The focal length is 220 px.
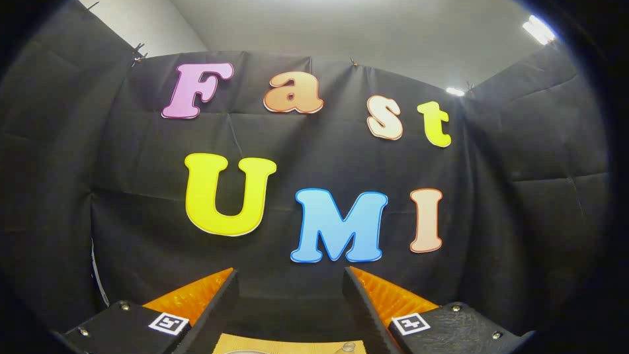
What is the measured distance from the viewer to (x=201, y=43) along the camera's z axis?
1653 millimetres

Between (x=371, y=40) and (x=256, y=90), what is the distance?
156.4cm

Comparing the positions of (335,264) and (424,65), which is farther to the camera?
(424,65)

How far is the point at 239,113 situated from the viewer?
0.731 meters

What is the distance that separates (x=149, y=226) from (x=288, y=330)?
25.79 inches

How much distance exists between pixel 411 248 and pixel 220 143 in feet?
2.696

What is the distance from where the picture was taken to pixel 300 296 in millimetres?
625

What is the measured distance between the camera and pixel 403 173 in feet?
2.567

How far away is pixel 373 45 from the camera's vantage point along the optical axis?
1.648m

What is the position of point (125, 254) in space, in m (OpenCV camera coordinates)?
(-0.710, 0.331, 0.533)

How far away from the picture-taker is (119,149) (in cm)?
60.2

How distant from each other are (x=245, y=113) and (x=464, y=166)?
96.6 cm

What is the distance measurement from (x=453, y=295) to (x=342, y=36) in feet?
7.629

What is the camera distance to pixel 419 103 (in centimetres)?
88.0

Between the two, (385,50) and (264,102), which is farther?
(385,50)

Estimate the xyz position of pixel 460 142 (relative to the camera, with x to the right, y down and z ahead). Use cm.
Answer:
(70.2, -19.5, 85.7)

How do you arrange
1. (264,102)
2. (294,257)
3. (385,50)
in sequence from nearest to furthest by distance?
(294,257), (264,102), (385,50)

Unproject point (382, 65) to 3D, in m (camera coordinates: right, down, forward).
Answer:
(0.716, -1.300, 1.869)

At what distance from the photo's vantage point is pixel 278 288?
0.621 meters

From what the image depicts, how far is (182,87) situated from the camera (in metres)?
0.712

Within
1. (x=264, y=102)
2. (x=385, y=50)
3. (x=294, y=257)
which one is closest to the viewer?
(x=294, y=257)

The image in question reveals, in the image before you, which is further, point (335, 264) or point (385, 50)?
point (385, 50)

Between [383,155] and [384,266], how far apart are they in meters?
0.469
